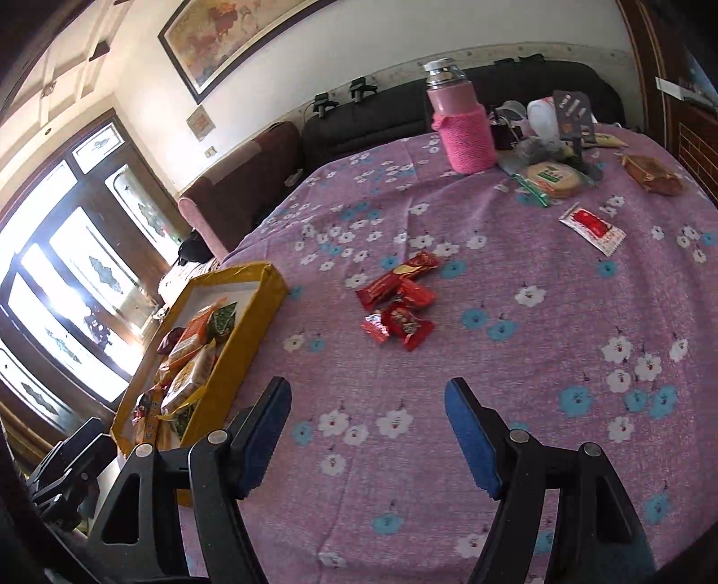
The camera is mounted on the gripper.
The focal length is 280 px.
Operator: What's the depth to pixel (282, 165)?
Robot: 154.2 cm
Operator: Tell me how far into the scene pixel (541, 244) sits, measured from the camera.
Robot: 22.9 cm
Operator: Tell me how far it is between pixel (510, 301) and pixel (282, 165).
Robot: 174.0 cm
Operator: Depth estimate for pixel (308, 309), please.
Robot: 31.2 cm
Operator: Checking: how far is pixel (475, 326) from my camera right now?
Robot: 21.1 cm
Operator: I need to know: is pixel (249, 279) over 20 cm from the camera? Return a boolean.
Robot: True
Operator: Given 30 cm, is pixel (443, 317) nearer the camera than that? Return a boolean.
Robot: True
